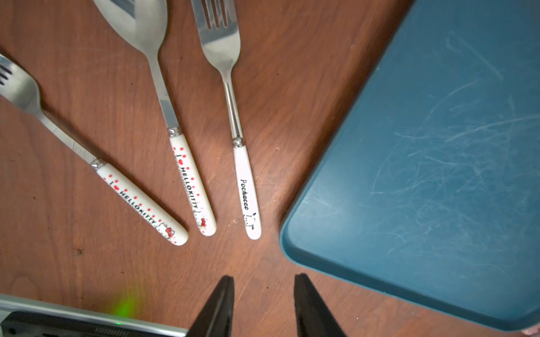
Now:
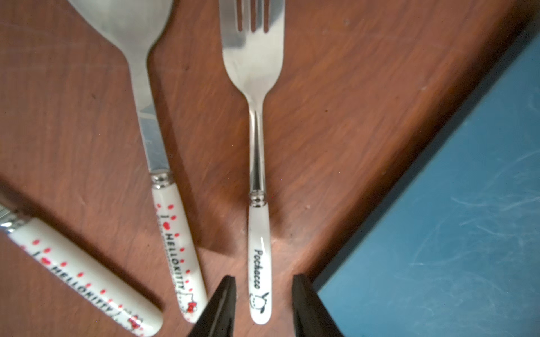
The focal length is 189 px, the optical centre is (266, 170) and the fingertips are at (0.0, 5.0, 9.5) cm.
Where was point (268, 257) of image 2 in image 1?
[251, 184]
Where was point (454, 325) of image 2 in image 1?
[430, 254]
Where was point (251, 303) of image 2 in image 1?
[245, 222]
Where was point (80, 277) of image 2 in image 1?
[135, 199]
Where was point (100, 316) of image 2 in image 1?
[149, 233]
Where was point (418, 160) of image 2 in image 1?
[354, 102]
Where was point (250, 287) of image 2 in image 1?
[242, 209]
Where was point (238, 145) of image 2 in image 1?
[220, 106]
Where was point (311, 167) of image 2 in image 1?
[274, 117]
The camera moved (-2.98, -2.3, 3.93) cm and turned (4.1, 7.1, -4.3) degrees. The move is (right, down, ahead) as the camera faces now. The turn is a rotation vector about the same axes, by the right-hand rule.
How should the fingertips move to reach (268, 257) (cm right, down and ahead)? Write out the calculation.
Match in image 1: (251, 184)
Lens distortion: small, but non-square pixels can throw off triangulation
Depth by eye ≈ 9.9 cm
Right of the camera ≈ 0.1 cm
Down from the camera ≈ 4.2 cm
Offset = (right, down, depth) - fingertips = (0.1, 4.2, 9.9) - (0.0, 5.0, 9.5) = (0.1, -0.8, 0.4) cm
Between the fingers? maybe
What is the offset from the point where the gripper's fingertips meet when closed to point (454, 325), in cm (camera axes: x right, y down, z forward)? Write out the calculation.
Match in image 1: (430, 254)
Lens distortion: small
Without the rotation = (430, 254) rotated by (-4.1, -7.1, 4.3) degrees = (391, 273)
Shift in x = 391 - 454 = -63 px
Pixels from centre = 391 - 266 = 125 px
Depth = (focal length · move right - pixels from centre · move ahead) / shift = (189 · (-2.98) - 125 · 3.93) / (-63) = (-563.22 - 491.25) / (-63) = -1054.47 / (-63) = 16.7 cm
Right of the camera ≈ 16.7 cm
Down from the camera ≈ 12.9 cm
Offset = (right, down, depth) - fingertips = (16.7, 12.9, 16.7) - (0.0, 5.0, 9.5) = (16.7, 7.9, 7.2) cm
Between the fingers? no
